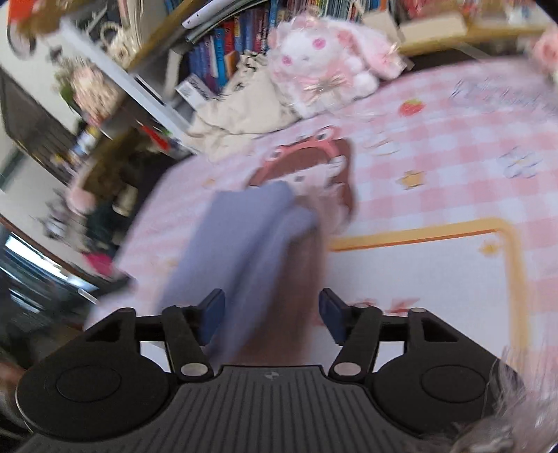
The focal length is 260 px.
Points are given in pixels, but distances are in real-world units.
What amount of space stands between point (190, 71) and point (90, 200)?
22.95 inches

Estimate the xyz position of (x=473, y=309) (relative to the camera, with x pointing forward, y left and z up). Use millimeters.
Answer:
(138, -146, -56)

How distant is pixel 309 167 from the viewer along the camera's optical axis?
13.64 inches

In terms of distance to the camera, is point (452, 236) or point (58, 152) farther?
point (58, 152)

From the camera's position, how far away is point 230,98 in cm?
51.9

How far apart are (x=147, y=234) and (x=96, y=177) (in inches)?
13.45

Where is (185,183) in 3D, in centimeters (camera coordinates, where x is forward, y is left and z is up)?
(62.8, 21.2, 12.3)

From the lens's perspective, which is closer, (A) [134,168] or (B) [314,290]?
(B) [314,290]

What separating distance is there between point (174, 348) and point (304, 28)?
41.6 cm

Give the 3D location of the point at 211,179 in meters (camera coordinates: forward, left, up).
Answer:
(0.536, 0.124, 0.112)

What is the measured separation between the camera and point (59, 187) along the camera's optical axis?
1.985 meters

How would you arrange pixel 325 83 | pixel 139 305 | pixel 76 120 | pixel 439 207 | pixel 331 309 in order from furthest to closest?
pixel 76 120
pixel 139 305
pixel 325 83
pixel 439 207
pixel 331 309

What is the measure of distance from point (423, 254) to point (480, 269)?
5.2 cm

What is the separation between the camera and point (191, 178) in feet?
2.024

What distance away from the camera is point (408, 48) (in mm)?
301

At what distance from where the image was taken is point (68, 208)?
2.063 m

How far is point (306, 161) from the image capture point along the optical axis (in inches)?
14.16

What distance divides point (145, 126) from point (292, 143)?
21.49 inches

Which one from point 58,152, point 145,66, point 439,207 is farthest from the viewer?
point 58,152

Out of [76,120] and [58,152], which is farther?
[58,152]

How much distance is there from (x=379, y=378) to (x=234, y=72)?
62.8 centimetres

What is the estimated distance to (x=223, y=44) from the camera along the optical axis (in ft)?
1.543

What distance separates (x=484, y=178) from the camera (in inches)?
6.99
